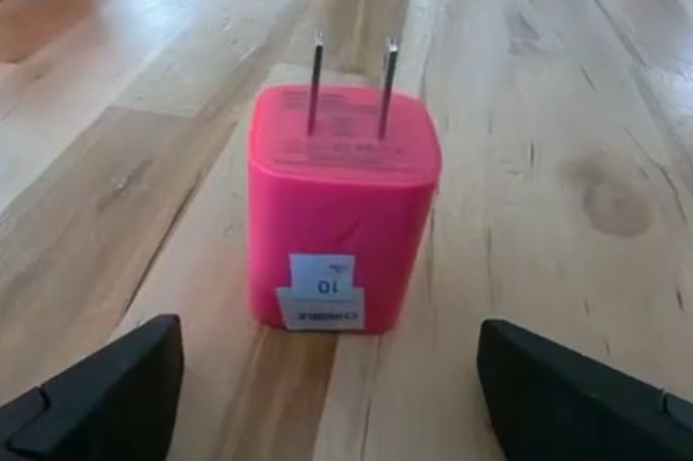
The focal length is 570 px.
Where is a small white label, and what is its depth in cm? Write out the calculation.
Pixel: (313, 314)
Edge pixels: (282, 308), (363, 308)
Apparent size = 363 − 282 = 81 px
Real size ≈ 1.5 cm
Depth = focal length × real size / apparent size = 570 × 1.5 / 81 = 10.6 cm
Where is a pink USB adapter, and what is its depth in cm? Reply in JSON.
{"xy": [345, 146], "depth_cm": 9.1}
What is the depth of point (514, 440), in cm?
9.2
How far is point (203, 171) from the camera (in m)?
0.149
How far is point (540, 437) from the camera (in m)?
0.084
